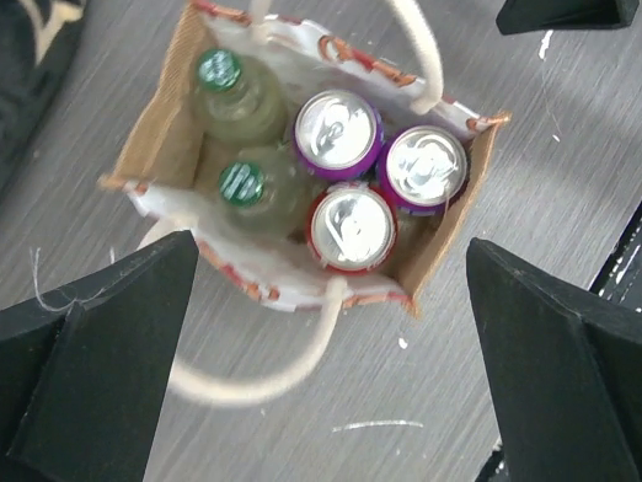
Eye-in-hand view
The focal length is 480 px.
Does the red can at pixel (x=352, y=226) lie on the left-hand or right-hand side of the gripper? Right.
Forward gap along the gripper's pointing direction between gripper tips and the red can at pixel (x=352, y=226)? Roughly 10.1 cm.
